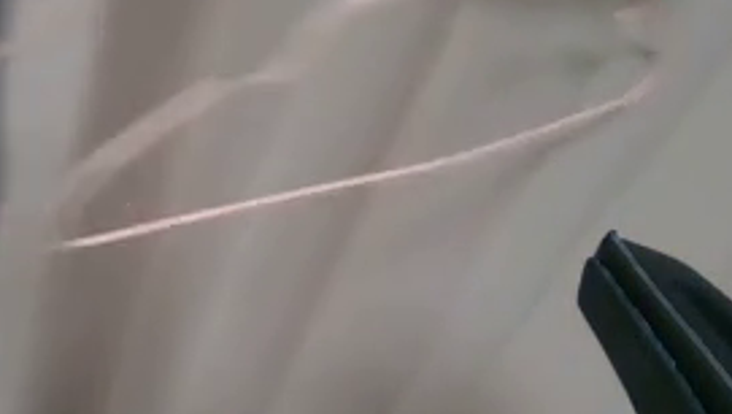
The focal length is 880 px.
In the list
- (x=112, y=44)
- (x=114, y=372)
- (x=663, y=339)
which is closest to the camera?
(x=663, y=339)

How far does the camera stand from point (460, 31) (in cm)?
68.5

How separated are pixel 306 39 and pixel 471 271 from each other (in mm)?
280

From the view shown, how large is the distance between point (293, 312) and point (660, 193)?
0.342 metres

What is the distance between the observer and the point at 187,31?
66.9 cm

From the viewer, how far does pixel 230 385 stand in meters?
0.936

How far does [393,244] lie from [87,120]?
29.2cm

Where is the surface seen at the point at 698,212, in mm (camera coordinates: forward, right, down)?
(797, 273, 8)

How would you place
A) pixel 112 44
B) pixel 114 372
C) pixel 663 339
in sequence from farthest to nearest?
pixel 114 372 > pixel 112 44 > pixel 663 339

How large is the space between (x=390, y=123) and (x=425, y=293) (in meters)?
0.196

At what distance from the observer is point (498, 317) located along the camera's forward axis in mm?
877

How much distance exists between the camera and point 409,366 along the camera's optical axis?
92.2 cm

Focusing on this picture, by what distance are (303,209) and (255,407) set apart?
289 millimetres

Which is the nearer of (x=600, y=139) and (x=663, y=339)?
(x=663, y=339)

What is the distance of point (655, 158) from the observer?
761 millimetres

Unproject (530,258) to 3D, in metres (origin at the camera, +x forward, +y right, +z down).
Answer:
(0.827, 0.144, 0.048)

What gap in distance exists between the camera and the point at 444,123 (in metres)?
0.733

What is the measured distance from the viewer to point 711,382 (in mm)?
165

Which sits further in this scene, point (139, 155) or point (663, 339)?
point (139, 155)

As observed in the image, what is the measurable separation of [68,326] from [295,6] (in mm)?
424

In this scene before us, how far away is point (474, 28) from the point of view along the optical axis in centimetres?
68.4

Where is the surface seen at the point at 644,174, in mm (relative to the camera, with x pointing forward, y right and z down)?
(771, 221, -24)
